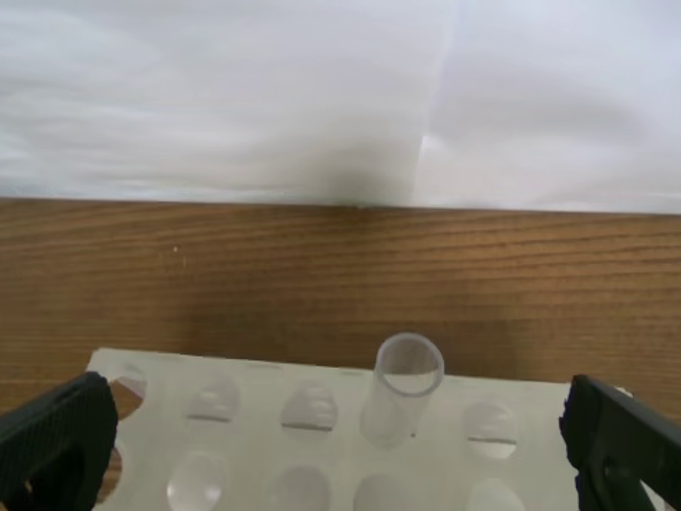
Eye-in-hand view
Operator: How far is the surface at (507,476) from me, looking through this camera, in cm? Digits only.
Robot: 13.6
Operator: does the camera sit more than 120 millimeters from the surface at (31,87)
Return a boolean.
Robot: True
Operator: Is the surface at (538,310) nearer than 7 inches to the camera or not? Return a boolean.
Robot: False
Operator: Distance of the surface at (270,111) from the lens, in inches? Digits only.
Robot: 9.7
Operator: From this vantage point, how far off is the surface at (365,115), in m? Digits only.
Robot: 0.246
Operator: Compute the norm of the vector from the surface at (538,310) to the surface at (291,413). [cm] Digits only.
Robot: 17.5
